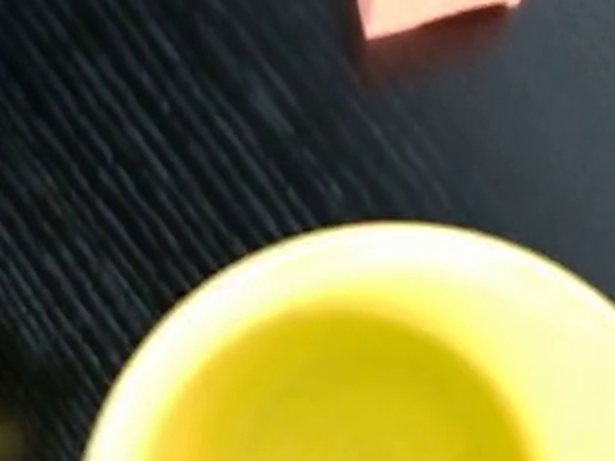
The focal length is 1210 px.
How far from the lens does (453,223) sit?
0.279 meters

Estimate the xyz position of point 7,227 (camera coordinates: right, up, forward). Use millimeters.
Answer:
(-69, 1, 278)

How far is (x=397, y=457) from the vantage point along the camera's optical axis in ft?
0.851

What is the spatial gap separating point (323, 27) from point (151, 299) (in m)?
0.074

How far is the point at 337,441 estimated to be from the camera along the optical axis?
26.1cm

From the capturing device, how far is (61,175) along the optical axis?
279 millimetres

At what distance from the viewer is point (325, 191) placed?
10.99 inches

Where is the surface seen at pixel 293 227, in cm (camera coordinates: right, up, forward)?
(-0.3, 0.1, 27.8)

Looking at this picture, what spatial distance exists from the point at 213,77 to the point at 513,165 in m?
0.071

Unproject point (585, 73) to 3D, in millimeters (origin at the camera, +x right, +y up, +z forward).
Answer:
(62, 35, 281)

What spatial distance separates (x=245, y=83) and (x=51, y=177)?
5.0cm

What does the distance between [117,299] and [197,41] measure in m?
0.062

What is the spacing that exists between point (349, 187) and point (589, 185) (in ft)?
0.177

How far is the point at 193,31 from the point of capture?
0.924 feet

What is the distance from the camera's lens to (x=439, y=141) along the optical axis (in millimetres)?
280

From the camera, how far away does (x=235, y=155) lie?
280 mm

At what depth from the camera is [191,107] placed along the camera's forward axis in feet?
0.920

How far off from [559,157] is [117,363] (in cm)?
11.1
